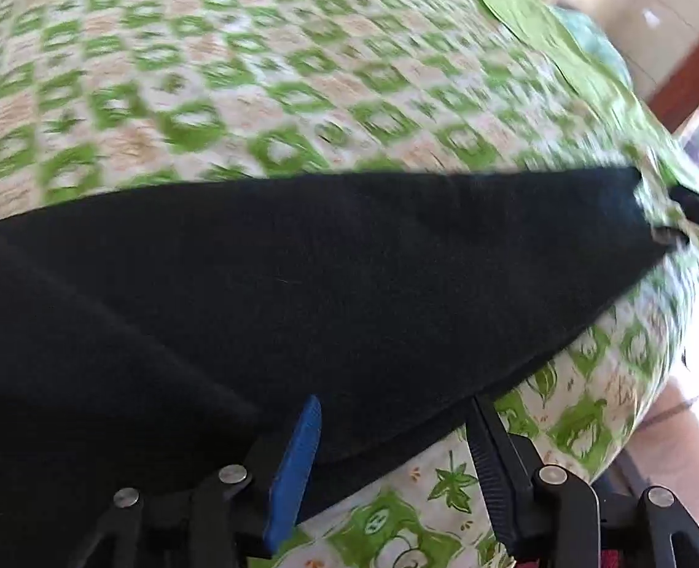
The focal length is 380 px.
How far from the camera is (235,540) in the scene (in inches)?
2.30

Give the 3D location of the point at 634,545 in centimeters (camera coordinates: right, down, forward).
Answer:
(5.8, 5.5, 4.8)

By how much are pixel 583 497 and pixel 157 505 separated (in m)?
0.094

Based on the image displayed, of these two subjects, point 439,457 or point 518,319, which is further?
point 518,319

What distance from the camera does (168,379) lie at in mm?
124

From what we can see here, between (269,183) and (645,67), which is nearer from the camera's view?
(269,183)

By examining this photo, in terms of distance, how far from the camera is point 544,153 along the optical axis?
27.7 cm

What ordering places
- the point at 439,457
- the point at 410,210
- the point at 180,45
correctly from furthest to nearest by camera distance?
the point at 180,45
the point at 410,210
the point at 439,457

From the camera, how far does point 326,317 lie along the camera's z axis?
16.0 centimetres

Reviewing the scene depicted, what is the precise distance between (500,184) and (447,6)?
383mm

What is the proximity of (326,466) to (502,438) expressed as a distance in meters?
0.074

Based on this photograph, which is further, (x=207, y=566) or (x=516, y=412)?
(x=516, y=412)

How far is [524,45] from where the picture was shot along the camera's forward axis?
43.1 cm

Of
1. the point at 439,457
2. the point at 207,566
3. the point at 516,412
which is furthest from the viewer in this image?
the point at 516,412

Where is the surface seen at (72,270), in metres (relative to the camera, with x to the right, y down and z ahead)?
(-0.119, -0.008, 0.130)

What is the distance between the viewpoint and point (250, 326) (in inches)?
5.79

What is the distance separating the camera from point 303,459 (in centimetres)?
9.1

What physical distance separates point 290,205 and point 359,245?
3.8 centimetres

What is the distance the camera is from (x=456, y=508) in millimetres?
140

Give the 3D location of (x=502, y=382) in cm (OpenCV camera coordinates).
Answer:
(7.5, 4.9, 17.2)

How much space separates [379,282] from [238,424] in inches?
3.50

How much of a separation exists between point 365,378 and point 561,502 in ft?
0.331

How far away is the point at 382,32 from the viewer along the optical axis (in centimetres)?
32.9
